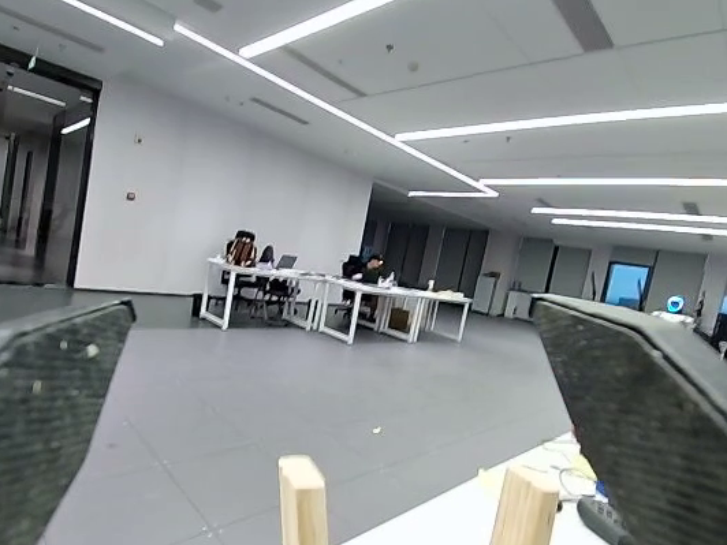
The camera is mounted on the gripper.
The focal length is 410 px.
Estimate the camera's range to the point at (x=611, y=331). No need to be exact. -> Close to 8cm.
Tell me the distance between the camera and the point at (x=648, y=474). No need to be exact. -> The depth is 7cm.
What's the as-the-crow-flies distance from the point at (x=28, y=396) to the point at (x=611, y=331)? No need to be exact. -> 11cm or so.
